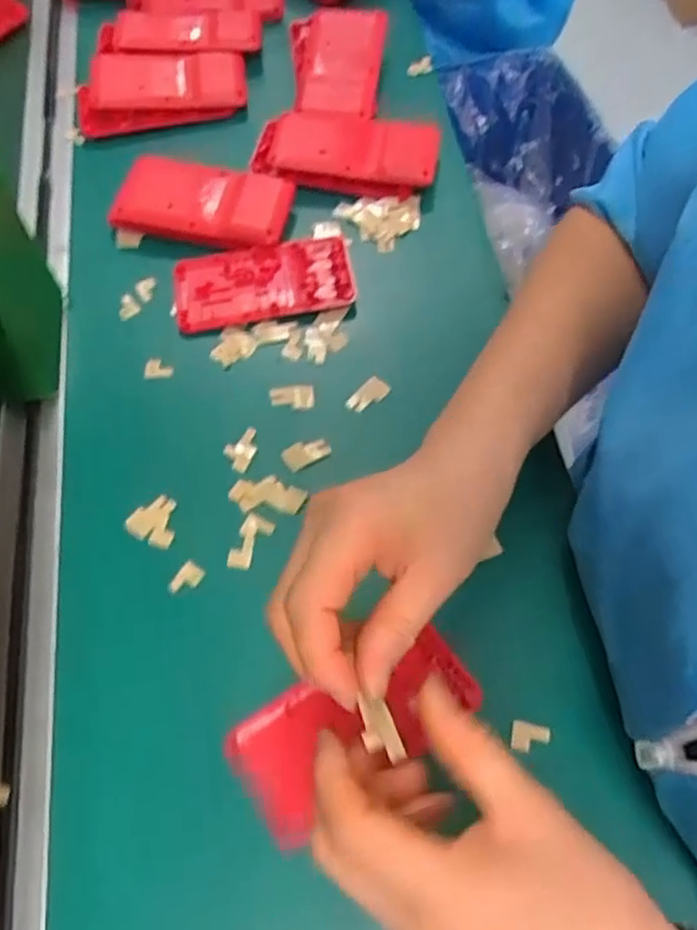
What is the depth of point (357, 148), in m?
0.533
